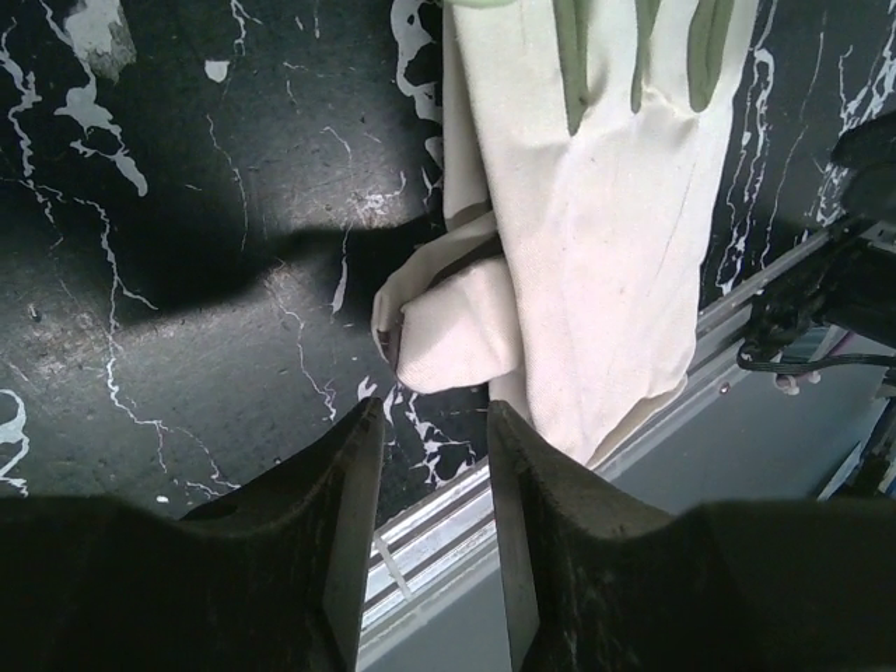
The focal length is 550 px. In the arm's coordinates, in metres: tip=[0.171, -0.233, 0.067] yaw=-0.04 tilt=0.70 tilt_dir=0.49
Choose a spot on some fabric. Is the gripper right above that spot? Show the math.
Fabric: at (602, 98)
Where the gripper would land: (385, 366)
Offset right in the picture ≈ 0.081 m
Offset up in the picture ≈ 0.069 m
Picture right, in the arm's axes = (cos(yaw), sin(yaw)) = (cos(-0.04), sin(-0.04)) = (0.999, -0.040)
Picture up, in the arm's axes = (-sin(yaw), cos(yaw)) = (0.040, 0.999)
Move = offset right · picture right + offset up · picture up = 0.081 · (0.999, -0.040) + 0.069 · (0.040, 0.999) = (0.084, 0.066) m
Target = tip + move = (0.171, -0.233) + (0.084, 0.066) = (0.255, -0.167) m
Length of the move = √(0.084² + 0.066²) = 0.107 m
Lined up (within 0.02 m)? 0.107 ≥ 0.02, so no
